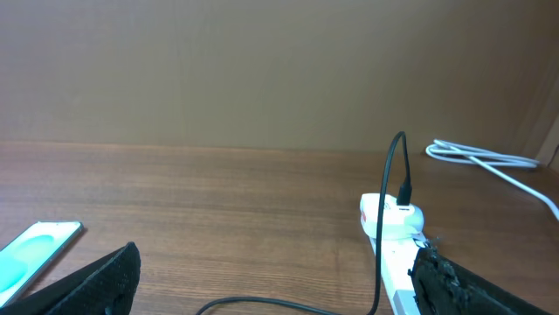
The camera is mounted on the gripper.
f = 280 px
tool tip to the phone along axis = 17.9 cm
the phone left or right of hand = left
